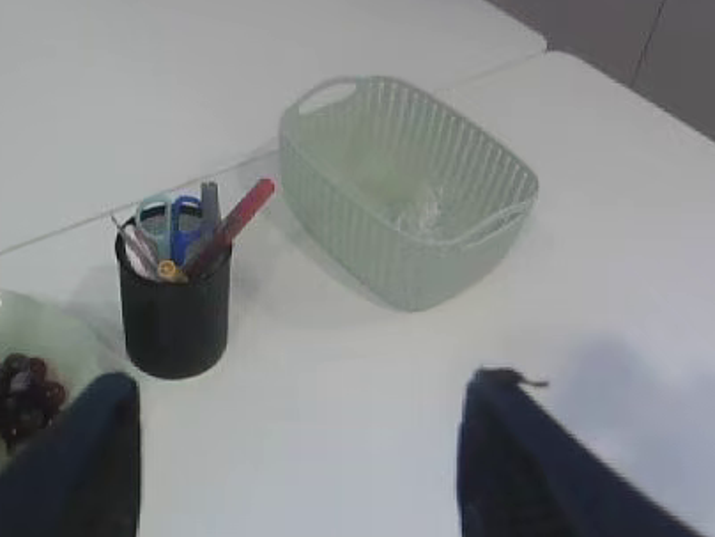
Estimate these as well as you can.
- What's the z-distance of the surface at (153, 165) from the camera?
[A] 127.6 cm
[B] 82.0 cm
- [B]
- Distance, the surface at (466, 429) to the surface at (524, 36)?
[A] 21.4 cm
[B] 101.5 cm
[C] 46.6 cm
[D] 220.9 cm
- [B]
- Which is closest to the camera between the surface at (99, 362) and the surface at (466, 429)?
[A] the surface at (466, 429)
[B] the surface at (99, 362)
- [A]
